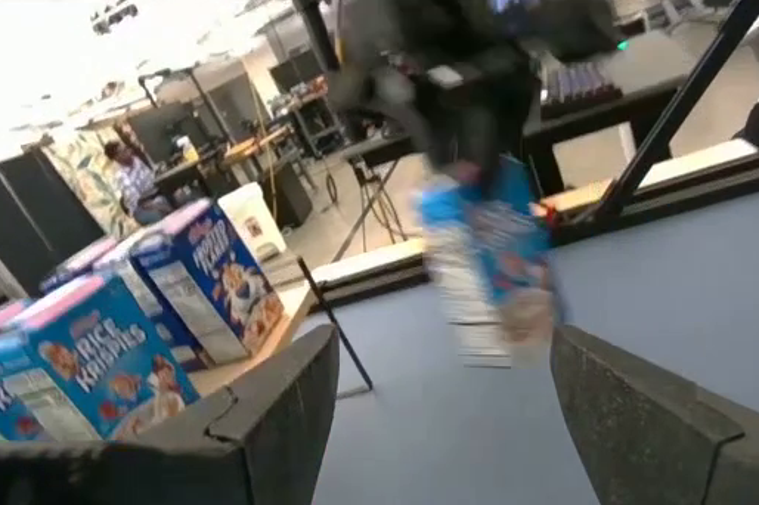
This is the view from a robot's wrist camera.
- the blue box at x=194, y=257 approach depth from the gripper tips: 9.9 inches
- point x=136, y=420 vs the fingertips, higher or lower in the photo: lower
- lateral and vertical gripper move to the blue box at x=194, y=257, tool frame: left 6.8 inches / down 2.7 inches
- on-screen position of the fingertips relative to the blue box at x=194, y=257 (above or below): below
